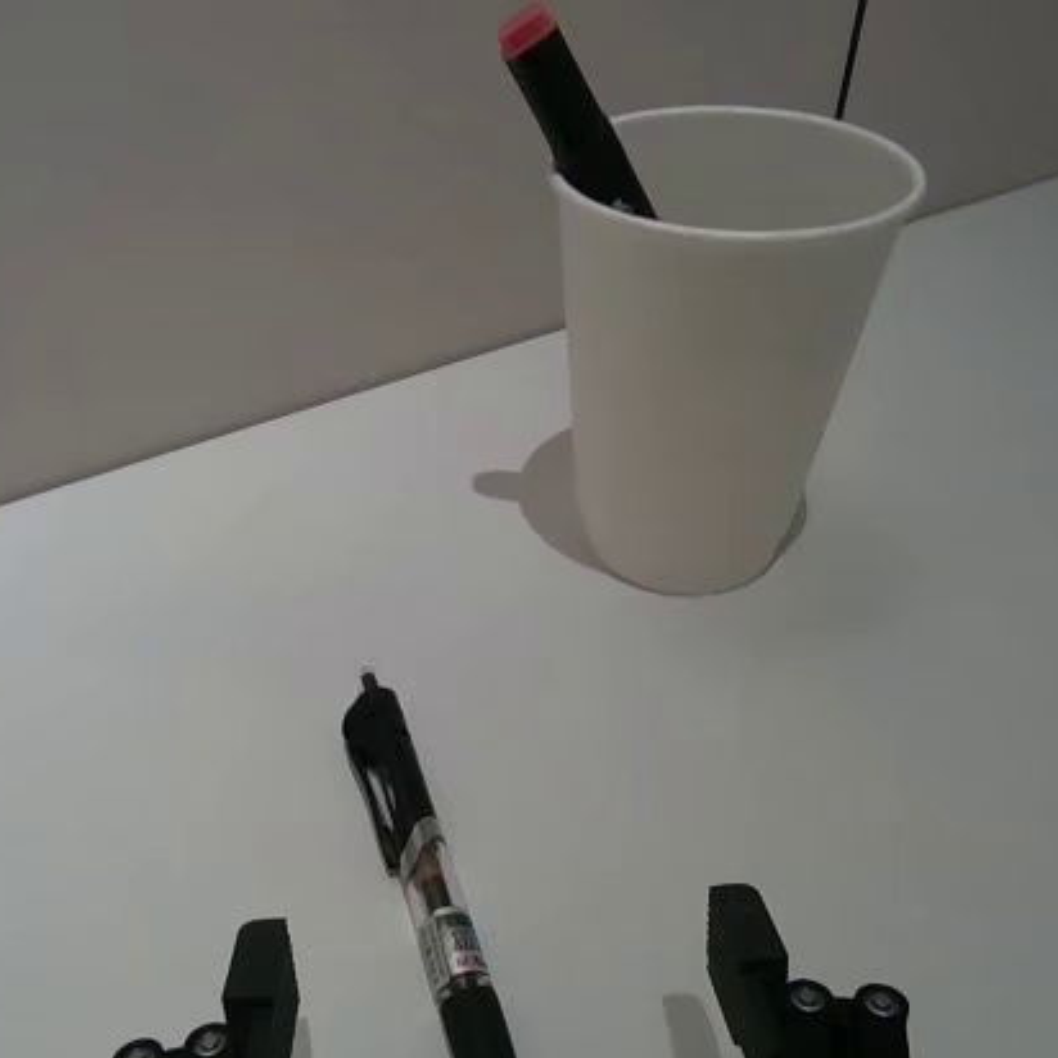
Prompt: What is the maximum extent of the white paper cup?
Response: My estimate is 12.8 centimeters.

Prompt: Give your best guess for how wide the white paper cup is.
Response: Probably around 7.5 centimeters.

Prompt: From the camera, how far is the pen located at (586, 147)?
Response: Looks like 23.4 centimeters.

